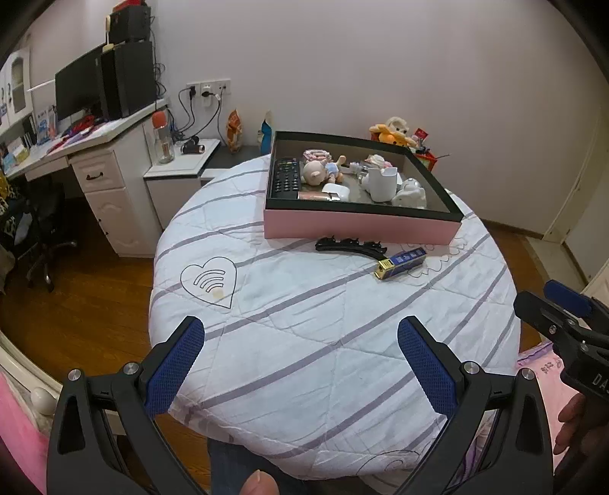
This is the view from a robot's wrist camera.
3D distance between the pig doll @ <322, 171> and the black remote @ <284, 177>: 0.06 m
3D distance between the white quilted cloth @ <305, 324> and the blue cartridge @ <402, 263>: 0.14 m
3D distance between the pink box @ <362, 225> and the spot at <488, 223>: 2.13 m
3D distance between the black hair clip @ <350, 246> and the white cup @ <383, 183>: 0.13 m
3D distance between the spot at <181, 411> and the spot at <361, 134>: 1.37 m
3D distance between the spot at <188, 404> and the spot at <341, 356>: 0.15 m
